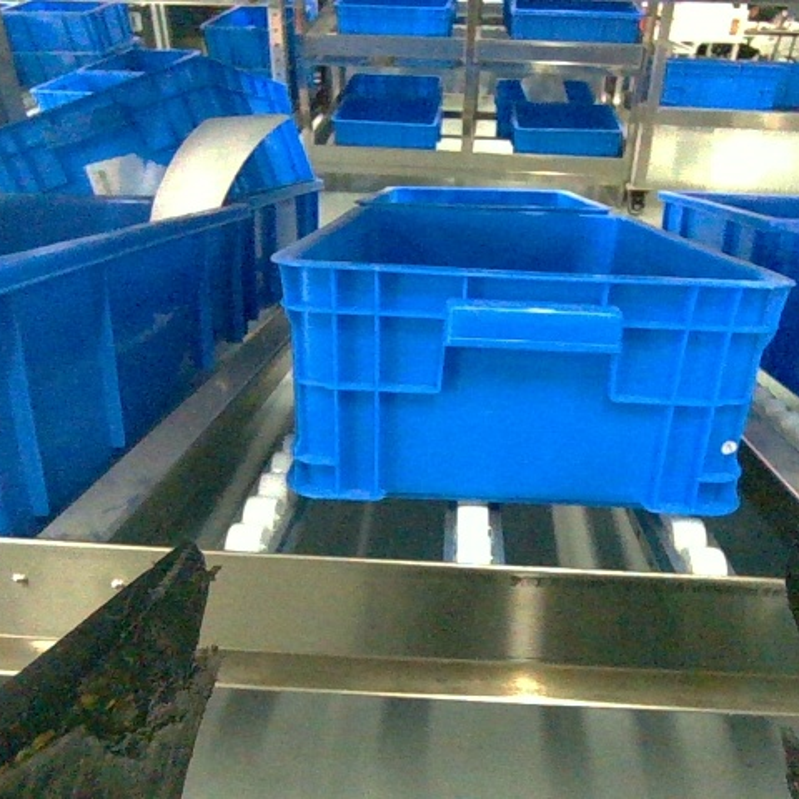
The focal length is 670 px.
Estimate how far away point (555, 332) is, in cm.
38.4
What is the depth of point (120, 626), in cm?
7.6
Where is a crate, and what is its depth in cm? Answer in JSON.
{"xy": [528, 357], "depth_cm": 40.7}
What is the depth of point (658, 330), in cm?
39.8
